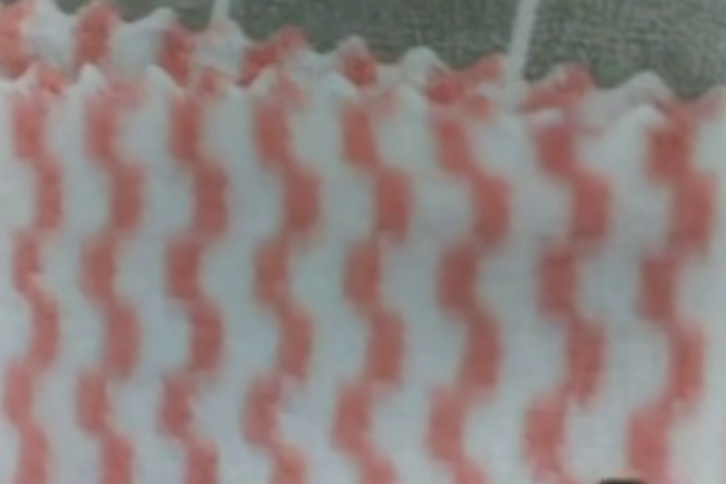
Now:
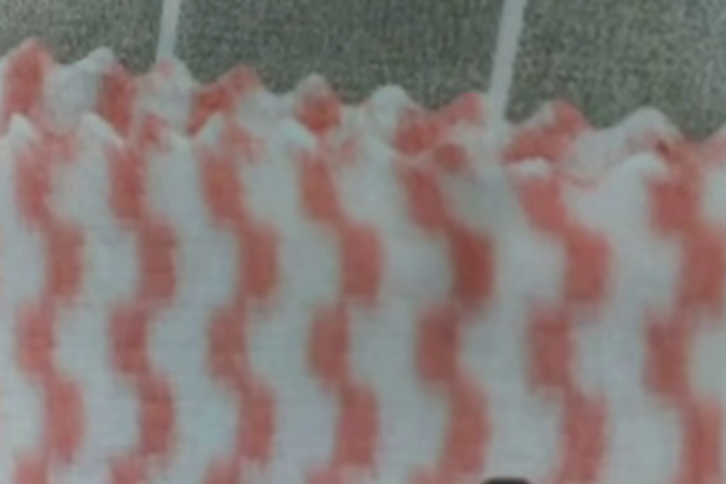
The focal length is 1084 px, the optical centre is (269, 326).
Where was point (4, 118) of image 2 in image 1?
[74, 68]
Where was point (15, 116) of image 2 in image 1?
[86, 67]
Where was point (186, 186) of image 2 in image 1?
[238, 133]
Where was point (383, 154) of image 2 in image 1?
[415, 107]
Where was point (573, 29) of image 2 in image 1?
[583, 1]
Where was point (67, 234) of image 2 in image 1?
[129, 174]
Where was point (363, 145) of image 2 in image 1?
[398, 99]
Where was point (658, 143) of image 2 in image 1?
[656, 102]
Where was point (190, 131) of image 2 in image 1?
[243, 83]
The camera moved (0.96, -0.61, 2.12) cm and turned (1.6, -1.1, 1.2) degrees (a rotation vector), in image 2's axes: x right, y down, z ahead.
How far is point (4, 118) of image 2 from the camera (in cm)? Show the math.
Same point in image 1: (74, 68)
Lens distortion: small
With the camera's turn undone = (74, 68) rotated by (-1.6, 1.1, -1.2) degrees = (92, 104)
Disparity in x = 92 − 4 = 88 px
Pixels from centre = 92 − 269 = -177 px
Depth = (focal length × move right − pixels from centre × move ahead) / disparity = (1084 × 0.96 − (-177) × 2.12) / 88 = (1040.64 − (-375.24)) / 88 = 1415.88 / 88 = 16.1 cm
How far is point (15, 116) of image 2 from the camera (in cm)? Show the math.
Same point in image 1: (86, 67)
Lens distortion: small
With the camera's turn undone = (86, 67) rotated by (-1.6, 1.1, -1.2) degrees = (103, 103)
Disparity in x = 103 − 15 = 88 px
Pixels from centre = 103 − 269 = -166 px
Depth = (focal length × move right − pixels from centre × move ahead) / disparity = (1084 × 0.96 − (-166) × 2.12) / 88 = (1040.64 − (-351.92)) / 88 = 1392.56 / 88 = 15.8 cm
